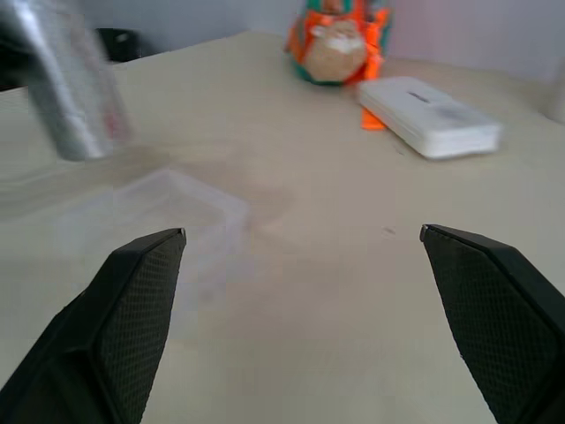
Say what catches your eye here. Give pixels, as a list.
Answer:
- beige tabletop (335,266)

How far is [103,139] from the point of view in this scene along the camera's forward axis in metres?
0.243

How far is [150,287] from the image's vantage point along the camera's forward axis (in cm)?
7.6

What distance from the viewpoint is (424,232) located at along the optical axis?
101 millimetres

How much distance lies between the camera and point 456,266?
8.4cm

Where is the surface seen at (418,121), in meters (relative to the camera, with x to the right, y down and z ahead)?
(0.153, -0.096, 0.379)

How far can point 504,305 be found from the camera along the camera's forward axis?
0.220 ft

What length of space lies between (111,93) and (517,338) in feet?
0.866

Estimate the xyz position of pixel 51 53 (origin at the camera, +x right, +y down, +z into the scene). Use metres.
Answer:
(-0.135, -0.093, 0.207)

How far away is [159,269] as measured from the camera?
0.082 m

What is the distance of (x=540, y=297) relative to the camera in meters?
0.062

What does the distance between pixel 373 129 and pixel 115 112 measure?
300 mm

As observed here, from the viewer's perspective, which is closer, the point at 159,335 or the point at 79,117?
the point at 159,335

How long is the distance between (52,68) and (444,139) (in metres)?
0.340

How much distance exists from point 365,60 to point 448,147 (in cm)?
23.5

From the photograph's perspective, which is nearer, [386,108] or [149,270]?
[149,270]

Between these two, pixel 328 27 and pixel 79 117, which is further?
pixel 328 27

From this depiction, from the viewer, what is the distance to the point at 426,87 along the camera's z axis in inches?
18.12
